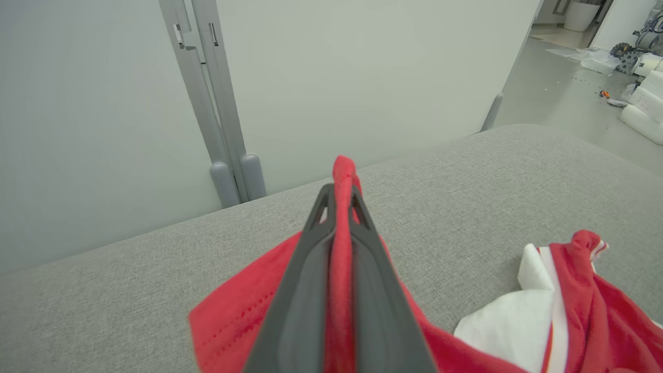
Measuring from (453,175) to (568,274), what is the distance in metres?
0.175

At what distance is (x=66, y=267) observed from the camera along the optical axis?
216 mm

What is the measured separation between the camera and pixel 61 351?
0.513 feet

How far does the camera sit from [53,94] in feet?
1.126

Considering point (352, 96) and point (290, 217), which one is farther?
point (352, 96)

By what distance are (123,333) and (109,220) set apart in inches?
17.27

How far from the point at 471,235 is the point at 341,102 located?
432 millimetres

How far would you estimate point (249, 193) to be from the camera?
2.009 feet

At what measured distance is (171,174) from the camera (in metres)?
0.500

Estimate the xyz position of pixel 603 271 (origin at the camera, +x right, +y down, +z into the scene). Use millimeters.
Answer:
(259, 88, 226)

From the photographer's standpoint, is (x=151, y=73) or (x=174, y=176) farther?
(x=174, y=176)

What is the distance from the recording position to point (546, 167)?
37.2 centimetres

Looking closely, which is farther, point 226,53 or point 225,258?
point 226,53

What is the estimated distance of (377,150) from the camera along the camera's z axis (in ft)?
2.492

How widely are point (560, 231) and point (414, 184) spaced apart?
0.162 meters

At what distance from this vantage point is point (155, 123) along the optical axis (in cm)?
43.5

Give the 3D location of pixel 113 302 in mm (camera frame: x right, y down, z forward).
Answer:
(-168, 95, 187)

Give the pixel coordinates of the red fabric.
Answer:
[341, 244]
